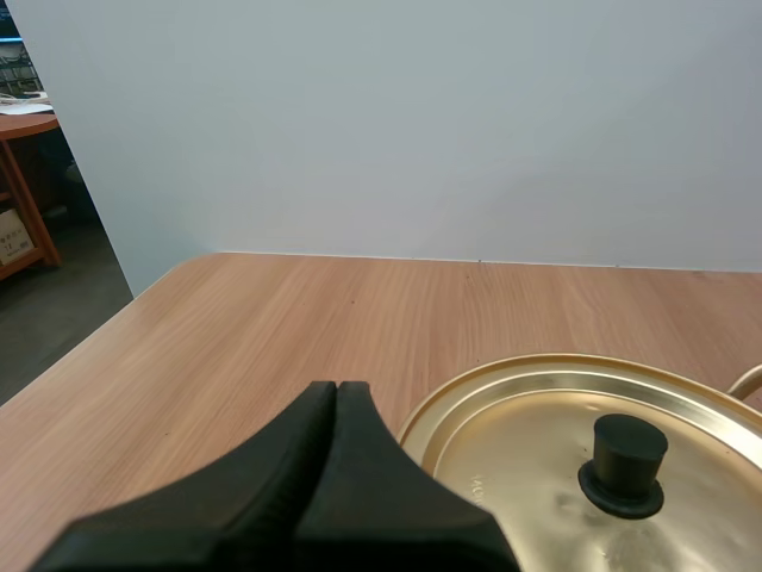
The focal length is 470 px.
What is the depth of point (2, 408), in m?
0.329
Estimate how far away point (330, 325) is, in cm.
40.2
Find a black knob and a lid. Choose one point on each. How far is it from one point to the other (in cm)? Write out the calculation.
Black knob: at (617, 482), depth ≈ 16.2 cm
Lid: at (508, 435), depth ≈ 20.8 cm
Gap in the image plane ≈ 2.7 cm
Depth gap = 20.8 - 16.2 = 4.6 cm
Total distance = √(gap in the image plane² + depth gap²) = √(2.7² + 4.6²) = 5.3 cm
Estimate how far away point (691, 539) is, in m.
0.159
